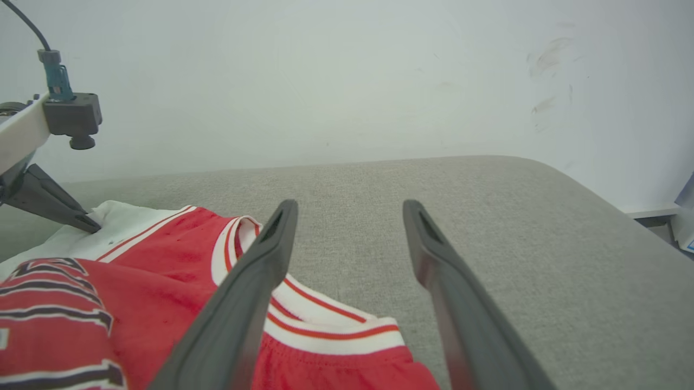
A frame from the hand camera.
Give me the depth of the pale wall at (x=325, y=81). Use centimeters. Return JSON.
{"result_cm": 48.0}
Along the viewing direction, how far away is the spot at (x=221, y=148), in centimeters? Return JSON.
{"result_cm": 53.3}
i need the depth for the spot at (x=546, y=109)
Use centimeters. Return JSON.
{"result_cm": 53.1}
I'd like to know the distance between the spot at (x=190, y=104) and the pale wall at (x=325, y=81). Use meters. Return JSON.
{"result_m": 0.255}
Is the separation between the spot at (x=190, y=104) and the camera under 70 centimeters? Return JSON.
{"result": true}
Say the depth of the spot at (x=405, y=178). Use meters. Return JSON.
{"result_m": 0.336}
